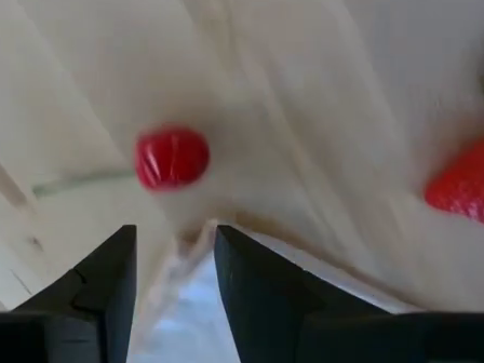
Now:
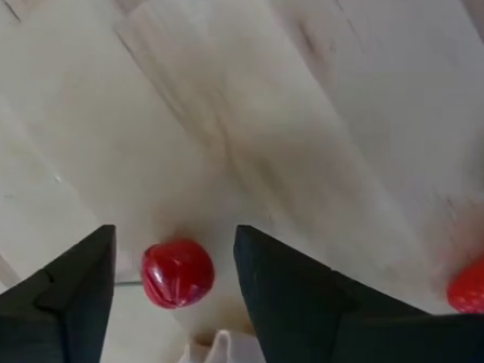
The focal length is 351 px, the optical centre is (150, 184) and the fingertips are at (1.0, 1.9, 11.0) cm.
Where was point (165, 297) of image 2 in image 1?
[159, 179]
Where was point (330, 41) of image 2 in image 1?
out of view
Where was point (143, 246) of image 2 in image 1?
[135, 133]
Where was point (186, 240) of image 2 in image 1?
[182, 128]
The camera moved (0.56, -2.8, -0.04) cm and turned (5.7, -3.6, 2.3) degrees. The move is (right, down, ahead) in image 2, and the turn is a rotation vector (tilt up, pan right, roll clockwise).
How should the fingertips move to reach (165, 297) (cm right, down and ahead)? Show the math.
Match in image 1: (159, 179)
Lens distortion: small
Without the rotation = (159, 179) rotated by (-5.7, 3.6, -2.3) degrees = (182, 213)
Parallax in y = 213 - 297 = -84 px
Pixels from centre = 213 - 184 = 29 px
Depth = (focal length * move down - pixels from centre * move ahead) / parallax = (351 * (-2.8) - 29 * (-0.04)) / (-84) = (-982.8 - (-1.16)) / (-84) = -981.64 / (-84) = 11.7 cm
Right of the camera = (x - centre x) * depth / focal length = (165 - 150) * 11.7 / 351 = 0.5 cm
Down from the camera = (y - centre y) * depth / focal length = (297 - 184) * 11.7 / 351 = 3.8 cm
From the fingertips = (right, down, depth) - fingertips = (0.5, 3.8, 11.7) - (1.0, 1.9, 11.0) = (-0.5, 1.9, 0.7) cm
Between the fingers? no
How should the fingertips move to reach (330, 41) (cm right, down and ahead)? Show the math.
Match in image 1: out of view, so can't triangulate
Depth by eye ~ 11.3 cm
Right of the camera = (x - centre x) * depth / focal length = (330 - 150) * 11.3 / 351 = 5.8 cm
Down from the camera = (y - centre y) * depth / focal length = (41 - 184) * 11.3 / 351 = -4.6 cm
From the fingertips = (right, down, depth) - fingertips = (5.8, -4.6, 11.3) - (1.0, 1.9, 11.0) = (4.8, -6.5, 0.3) cm
Between the fingers? no
